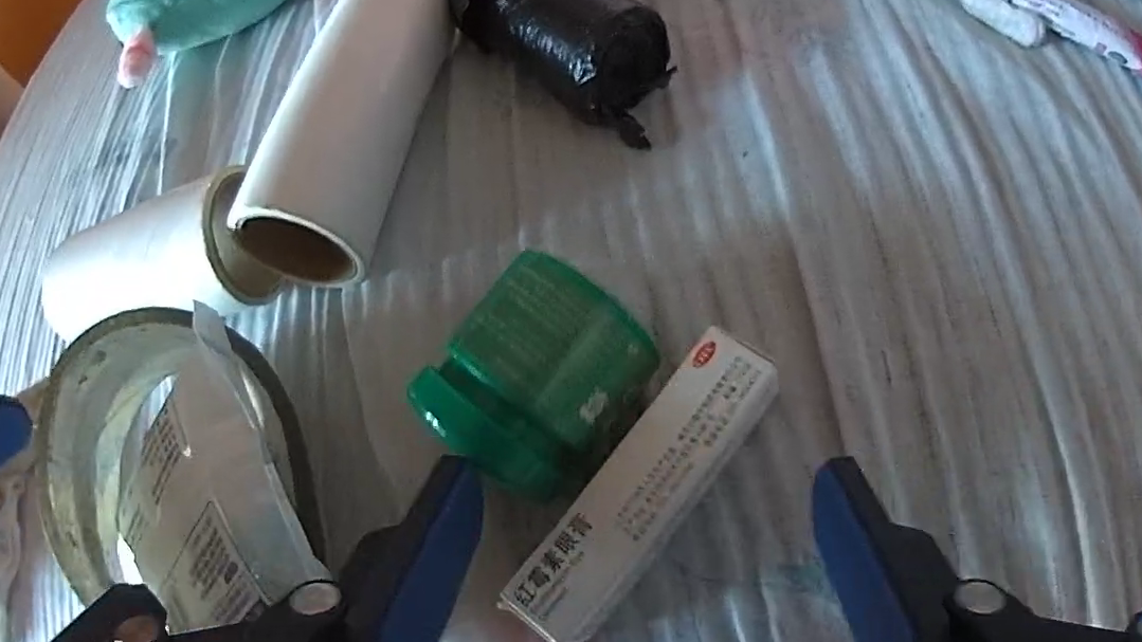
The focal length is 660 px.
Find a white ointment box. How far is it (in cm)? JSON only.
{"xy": [640, 495], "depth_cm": 11.9}
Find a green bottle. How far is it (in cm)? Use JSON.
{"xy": [545, 379], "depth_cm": 12.4}
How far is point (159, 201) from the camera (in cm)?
16.2
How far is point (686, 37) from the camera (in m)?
0.201
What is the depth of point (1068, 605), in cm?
11.3
